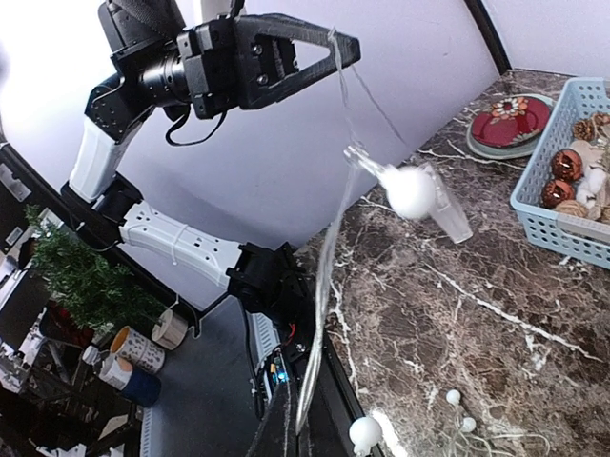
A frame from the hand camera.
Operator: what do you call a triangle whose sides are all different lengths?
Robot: it's called a scalene triangle.
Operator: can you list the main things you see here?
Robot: there's a robot arm, a string with white balls, a basket of ornaments, some stacked plates, a few mugs or cups and a green plant.
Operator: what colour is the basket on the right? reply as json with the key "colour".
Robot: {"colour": "light blue"}
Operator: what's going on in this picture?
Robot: a black and white robot arm reaches over a brown marbled surface, with a string of white ball-shaped ornaments hanging from its gripper and a basket of decorations off to the side.
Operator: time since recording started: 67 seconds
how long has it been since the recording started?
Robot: 67 seconds
Operator: Is distance camera to the red-patterned plate @ (510,122) smaller than 20 centimetres? Yes or no?
Robot: No
